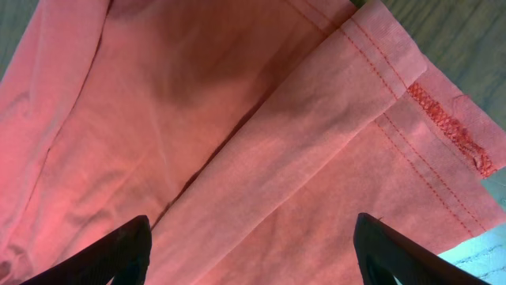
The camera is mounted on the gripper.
Query: vertical gripper-frame offset to the cloth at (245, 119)? Measure in meters. Return JSON. Use signs: + is up.
Result: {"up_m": 0.017}
Query: What is the projected distance from the fingertips to the cloth along the approach direction? Measure in meters. Return JSON.
Result: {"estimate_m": 0.079}
Query: I need to line up with the cloth. How far sideways? Measure in meters. Return JSON. Count right as positive.
Result: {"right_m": -0.004}
